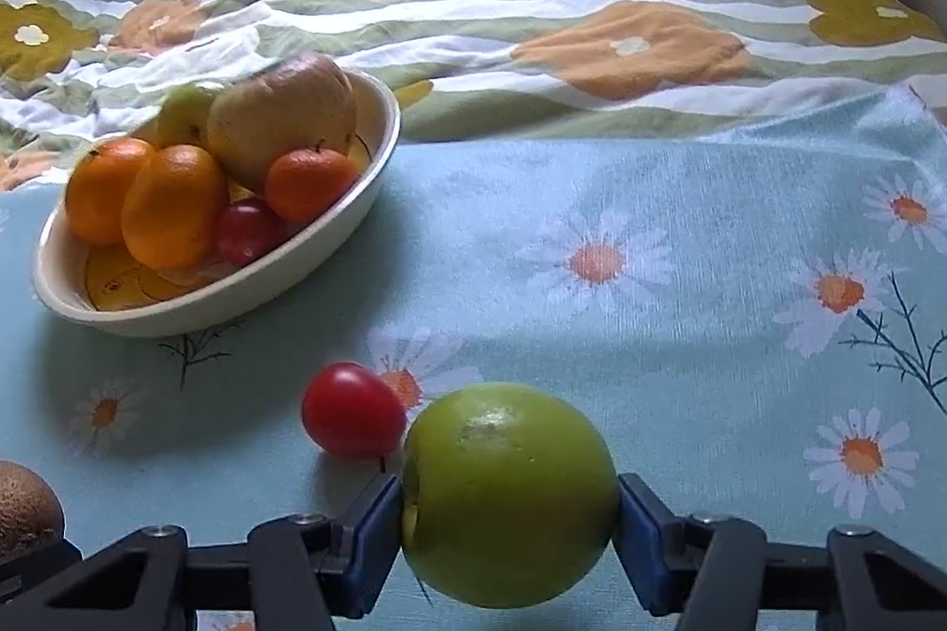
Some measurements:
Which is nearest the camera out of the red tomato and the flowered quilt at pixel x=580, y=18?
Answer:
The red tomato.
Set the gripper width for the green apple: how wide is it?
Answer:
4.2cm.
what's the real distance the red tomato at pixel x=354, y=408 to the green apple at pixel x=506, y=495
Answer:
9.9cm.
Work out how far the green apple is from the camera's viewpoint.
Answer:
11.9cm.
